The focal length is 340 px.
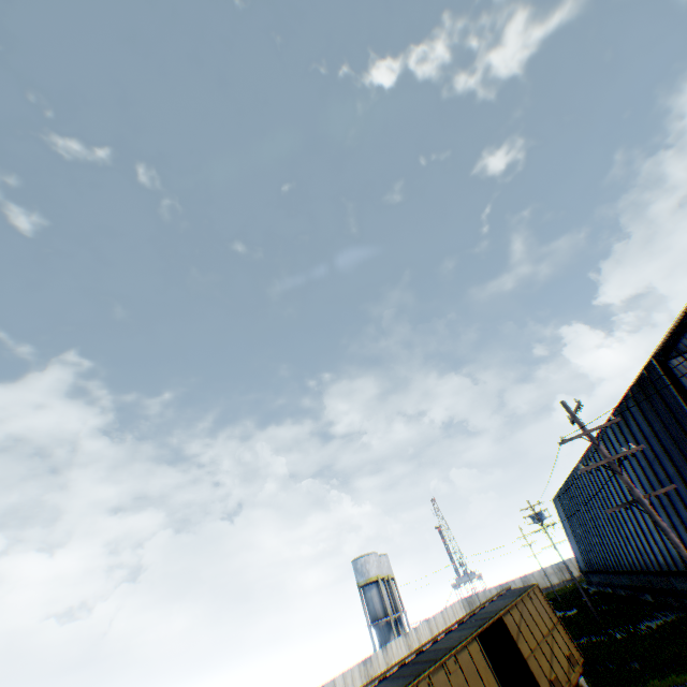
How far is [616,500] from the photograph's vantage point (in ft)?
95.5

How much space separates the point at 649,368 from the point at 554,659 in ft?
50.1

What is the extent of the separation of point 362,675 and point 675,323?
89.6ft

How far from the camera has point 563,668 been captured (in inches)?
594

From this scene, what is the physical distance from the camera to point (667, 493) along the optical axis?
20.9m

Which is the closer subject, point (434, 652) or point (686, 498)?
point (434, 652)

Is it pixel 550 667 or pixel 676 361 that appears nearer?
pixel 550 667

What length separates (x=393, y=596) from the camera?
51.5 meters

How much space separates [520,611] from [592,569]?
1546 inches

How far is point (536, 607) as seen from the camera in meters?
17.0

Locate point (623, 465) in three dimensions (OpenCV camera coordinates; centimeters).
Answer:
(2109, 919, 2591)

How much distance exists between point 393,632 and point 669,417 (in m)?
43.7

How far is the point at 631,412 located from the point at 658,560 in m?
11.8

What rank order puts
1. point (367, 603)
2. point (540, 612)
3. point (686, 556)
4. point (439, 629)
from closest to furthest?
point (686, 556) < point (540, 612) < point (439, 629) < point (367, 603)

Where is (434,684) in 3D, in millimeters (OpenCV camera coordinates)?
(2824, 10612, 10695)

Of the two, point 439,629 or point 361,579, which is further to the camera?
point 361,579

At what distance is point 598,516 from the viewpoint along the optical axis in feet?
114

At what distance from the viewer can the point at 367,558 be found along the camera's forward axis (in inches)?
1946

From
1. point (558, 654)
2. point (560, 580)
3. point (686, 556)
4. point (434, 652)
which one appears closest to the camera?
point (686, 556)

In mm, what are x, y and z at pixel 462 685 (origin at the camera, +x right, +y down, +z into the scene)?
(3920, 11298, 11352)

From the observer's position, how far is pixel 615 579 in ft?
117

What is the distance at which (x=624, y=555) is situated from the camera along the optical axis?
30656mm

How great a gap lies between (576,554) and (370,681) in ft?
176
